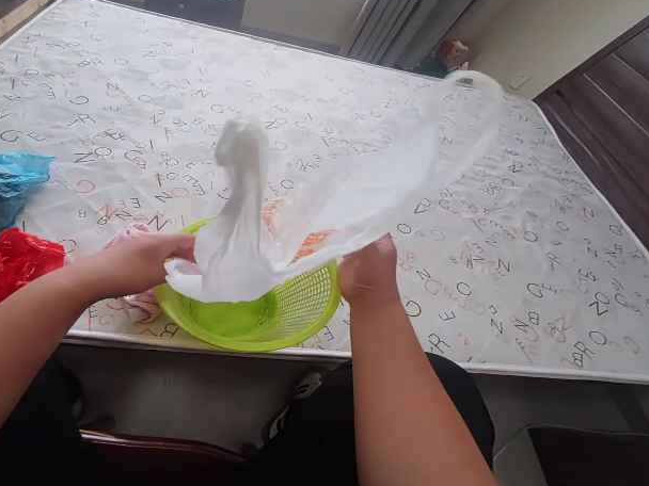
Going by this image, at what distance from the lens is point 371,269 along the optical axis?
390 mm

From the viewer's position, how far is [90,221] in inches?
23.48

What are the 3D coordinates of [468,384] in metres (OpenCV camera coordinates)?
(0.171, 0.231, 0.463)

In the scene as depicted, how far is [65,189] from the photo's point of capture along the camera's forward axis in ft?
2.005

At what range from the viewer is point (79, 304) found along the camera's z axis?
0.262m

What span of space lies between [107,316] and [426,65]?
8.071ft

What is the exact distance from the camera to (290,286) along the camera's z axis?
0.655 metres

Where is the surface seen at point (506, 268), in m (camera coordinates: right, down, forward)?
(0.464, 0.086, 0.993)

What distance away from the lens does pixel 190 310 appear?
22.87 inches

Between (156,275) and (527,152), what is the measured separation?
5.073 feet

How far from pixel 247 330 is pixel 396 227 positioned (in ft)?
1.739

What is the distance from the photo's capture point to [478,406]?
0.454 m

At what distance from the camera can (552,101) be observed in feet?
5.467

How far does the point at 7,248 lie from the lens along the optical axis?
46.0 centimetres

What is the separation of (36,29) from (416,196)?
1.307 meters

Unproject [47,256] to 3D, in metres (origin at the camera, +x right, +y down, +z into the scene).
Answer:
(-0.464, 0.031, 0.479)
